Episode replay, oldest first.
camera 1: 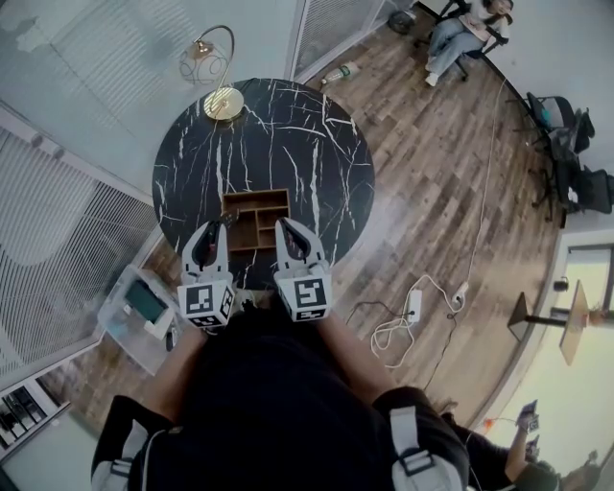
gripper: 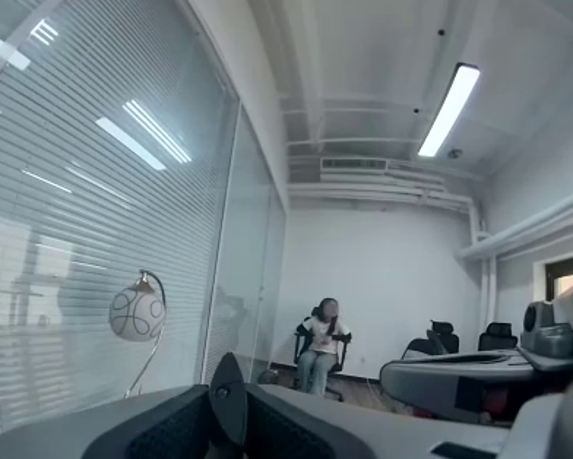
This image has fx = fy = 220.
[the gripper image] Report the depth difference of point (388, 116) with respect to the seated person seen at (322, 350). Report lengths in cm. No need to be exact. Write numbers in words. fifty-six centimetres
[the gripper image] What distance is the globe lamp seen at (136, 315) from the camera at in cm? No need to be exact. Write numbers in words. thirty-five centimetres
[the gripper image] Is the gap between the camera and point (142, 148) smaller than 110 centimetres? yes
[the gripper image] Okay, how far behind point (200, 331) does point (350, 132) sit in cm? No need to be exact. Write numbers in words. two hundred twenty-one centimetres
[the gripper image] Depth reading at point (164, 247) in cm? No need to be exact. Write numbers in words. seventy-one centimetres
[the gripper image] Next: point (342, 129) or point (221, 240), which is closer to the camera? point (221, 240)
